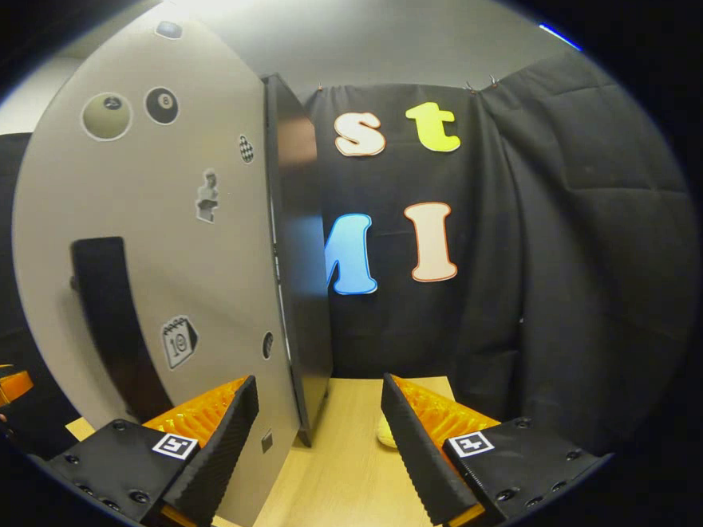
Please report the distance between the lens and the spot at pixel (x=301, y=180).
About 48.8 centimetres from the camera.
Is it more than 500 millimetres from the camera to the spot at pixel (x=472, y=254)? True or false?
True
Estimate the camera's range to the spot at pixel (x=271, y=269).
About 36.3 centimetres from the camera.
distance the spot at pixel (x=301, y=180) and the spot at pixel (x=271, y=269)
About 23.9 centimetres apart.
